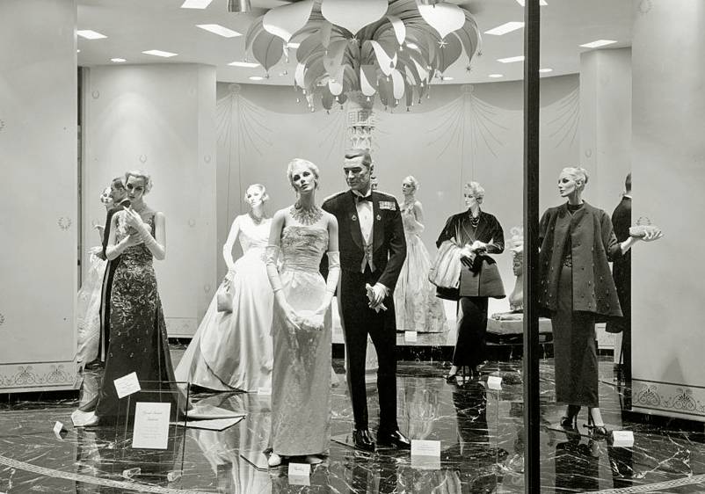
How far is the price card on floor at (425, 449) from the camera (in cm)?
366.7
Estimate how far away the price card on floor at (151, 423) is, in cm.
339.5
